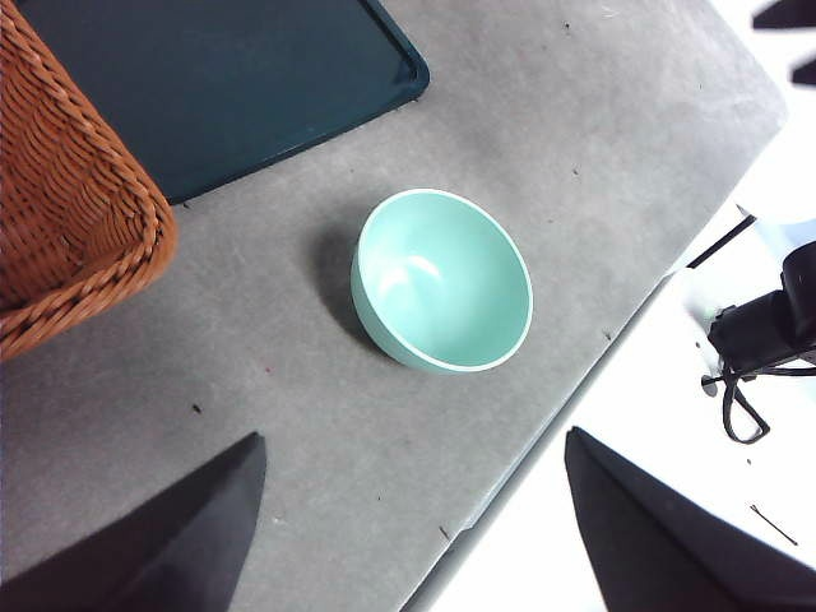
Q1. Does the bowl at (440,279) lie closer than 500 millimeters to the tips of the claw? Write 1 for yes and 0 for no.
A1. 1

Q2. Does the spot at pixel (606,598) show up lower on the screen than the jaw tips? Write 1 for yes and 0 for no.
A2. 1

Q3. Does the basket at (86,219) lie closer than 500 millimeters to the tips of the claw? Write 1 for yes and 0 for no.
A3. 1

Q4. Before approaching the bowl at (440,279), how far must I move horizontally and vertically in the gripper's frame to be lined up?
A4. 15 millimeters to the right, then 54 millimeters down

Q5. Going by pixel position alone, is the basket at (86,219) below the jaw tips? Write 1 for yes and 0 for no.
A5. 0

